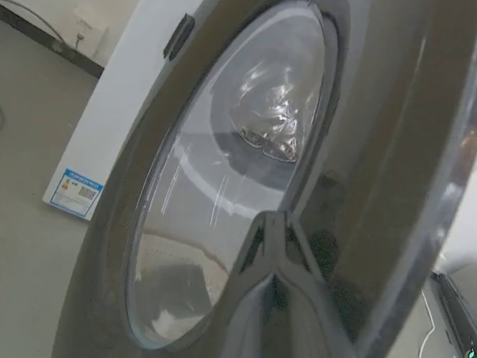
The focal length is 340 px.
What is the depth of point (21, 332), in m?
0.521
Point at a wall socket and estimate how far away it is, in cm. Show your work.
Pixel: (84, 30)
Edges: (66, 21), (101, 38)
Apparent size = sqrt((101 - 66)^2 + (38 - 21)^2) = 39 px
True size ≈ 10.6 cm
Distance from the camera = focal length * true size / apparent size = 340 * 10.6 / 39 = 92.4 cm
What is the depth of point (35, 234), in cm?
61.5
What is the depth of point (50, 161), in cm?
71.4
